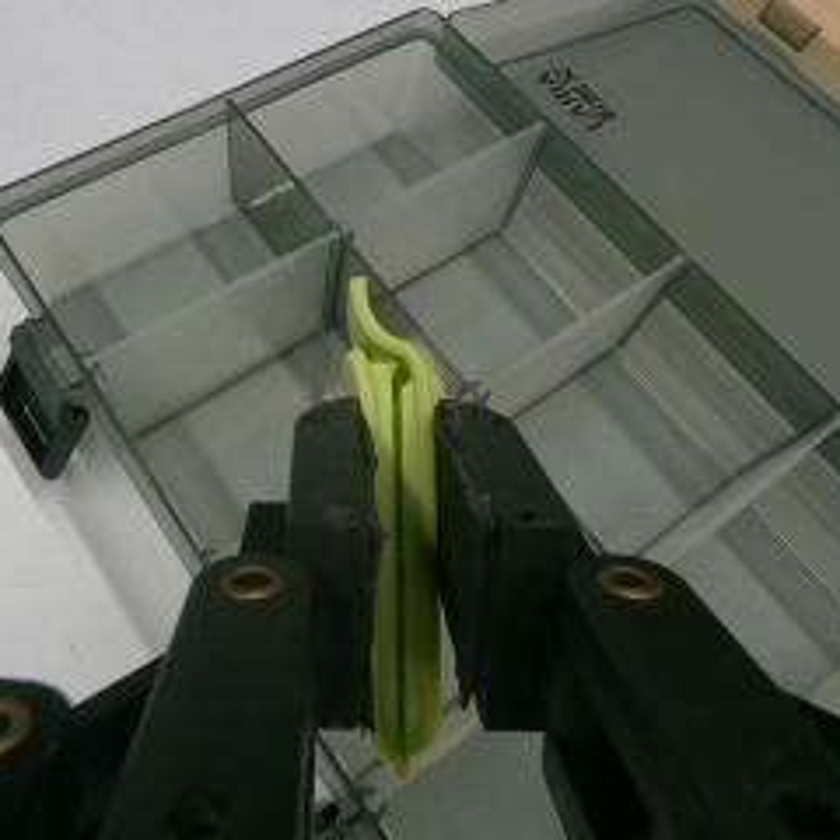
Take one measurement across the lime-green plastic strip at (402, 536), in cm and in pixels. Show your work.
True span ≈ 4.7 cm
Endpoints: (389, 335), (416, 751)
Span in the image = √((416 − 389)² + (751 − 335)²) = 417 px
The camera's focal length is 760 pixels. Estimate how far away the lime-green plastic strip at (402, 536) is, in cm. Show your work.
Depth = focal length × true span ÷ span in the image = 760 × 4.7 ÷ 417 = 8.6 cm
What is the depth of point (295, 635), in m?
0.062
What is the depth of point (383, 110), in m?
0.224
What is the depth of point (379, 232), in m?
0.181
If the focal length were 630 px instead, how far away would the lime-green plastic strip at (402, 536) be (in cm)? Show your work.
Depth = focal length × true span ÷ span in the image = 630 × 4.7 ÷ 417 = 7.1 cm
